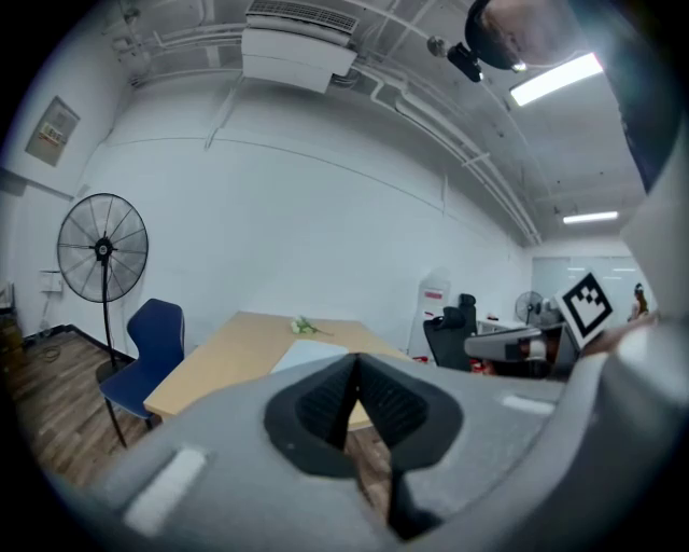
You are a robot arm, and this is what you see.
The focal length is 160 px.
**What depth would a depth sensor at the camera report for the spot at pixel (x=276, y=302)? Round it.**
45 inches

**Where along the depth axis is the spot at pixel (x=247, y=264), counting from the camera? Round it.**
42 inches

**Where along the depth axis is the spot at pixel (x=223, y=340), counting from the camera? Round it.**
23 inches

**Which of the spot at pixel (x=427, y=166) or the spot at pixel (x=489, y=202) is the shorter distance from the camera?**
the spot at pixel (x=427, y=166)

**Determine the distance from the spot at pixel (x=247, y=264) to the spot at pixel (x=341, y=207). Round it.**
34 inches

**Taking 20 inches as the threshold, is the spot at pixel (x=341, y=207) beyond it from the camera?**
yep

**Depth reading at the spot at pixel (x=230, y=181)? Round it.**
39 inches

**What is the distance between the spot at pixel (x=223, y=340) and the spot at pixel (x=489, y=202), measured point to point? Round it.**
155 inches

